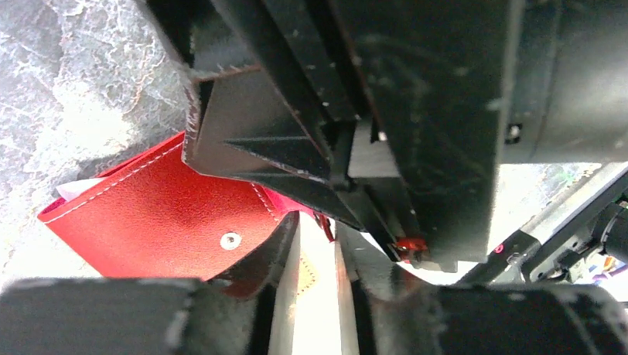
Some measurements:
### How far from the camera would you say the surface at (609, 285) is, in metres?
I'd say 0.362 m.

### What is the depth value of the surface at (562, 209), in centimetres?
That's 27.6 cm.

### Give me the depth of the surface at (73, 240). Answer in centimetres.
Close to 12.8 cm.

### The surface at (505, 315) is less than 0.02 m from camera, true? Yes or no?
No.

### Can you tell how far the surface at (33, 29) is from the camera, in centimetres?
Roughly 11.3 cm.

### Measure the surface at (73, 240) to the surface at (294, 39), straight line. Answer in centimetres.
I get 13.4 cm.

